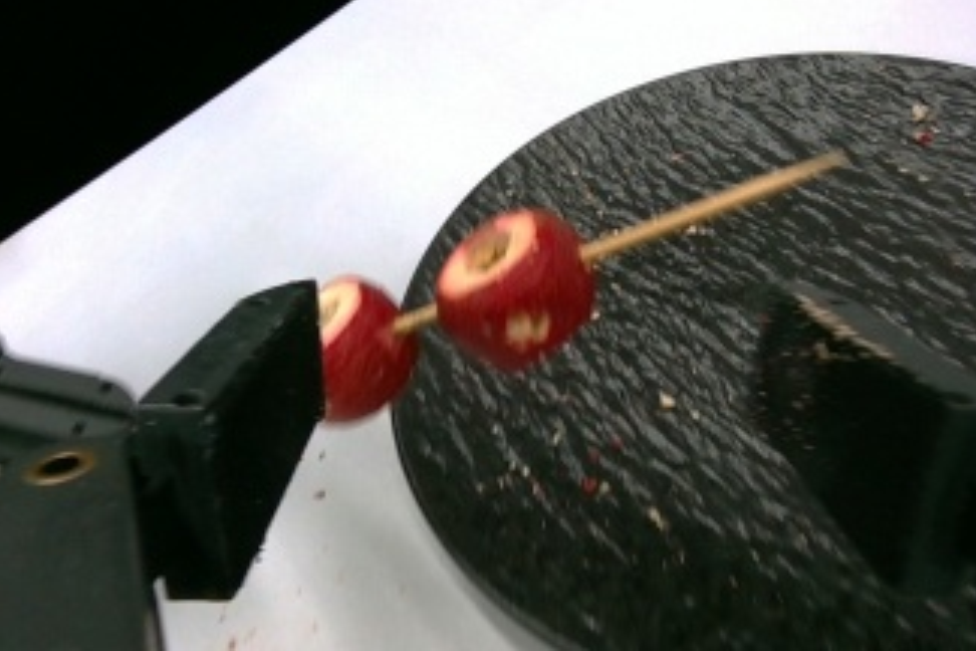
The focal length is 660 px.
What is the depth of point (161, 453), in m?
0.066
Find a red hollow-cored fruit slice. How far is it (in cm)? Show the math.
Pixel: (369, 354)
Endpoints: (365, 280), (373, 410)
Size in the image = √((373 − 365)² + (410 − 280)²) = 130 px
Physical size ≈ 2.5 cm
Depth = focal length × physical size ÷ size in the image = 660 × 2.5 ÷ 130 = 12.7 cm
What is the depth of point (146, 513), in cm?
6.6
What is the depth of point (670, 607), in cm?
13.7
